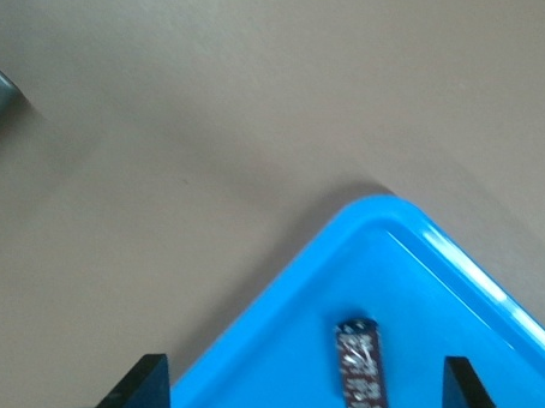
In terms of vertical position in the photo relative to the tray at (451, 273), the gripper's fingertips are further down.
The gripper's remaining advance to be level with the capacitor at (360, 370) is 12.7cm.
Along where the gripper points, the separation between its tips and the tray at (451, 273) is 12.9cm.
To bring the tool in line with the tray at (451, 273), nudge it right.
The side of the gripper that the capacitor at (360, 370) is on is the right.
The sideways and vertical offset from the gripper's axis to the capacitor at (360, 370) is 2.6cm to the right and 5.4cm down.
